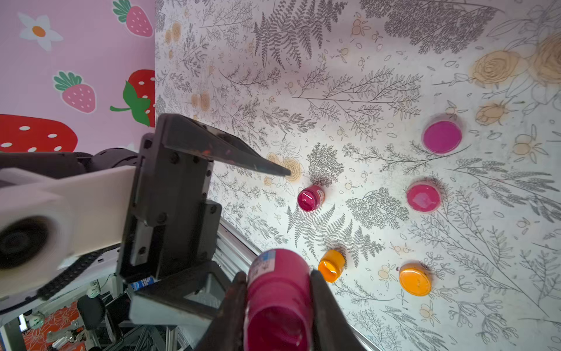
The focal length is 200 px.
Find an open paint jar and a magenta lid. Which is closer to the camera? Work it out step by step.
Open paint jar: at (278, 282), depth ≈ 8.1 cm
Magenta lid: at (422, 197), depth ≈ 22.4 cm
Comparison: 8.1 < 22.4
Closer: open paint jar
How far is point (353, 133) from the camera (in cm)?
26.7
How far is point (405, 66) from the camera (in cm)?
22.4
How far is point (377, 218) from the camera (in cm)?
26.6
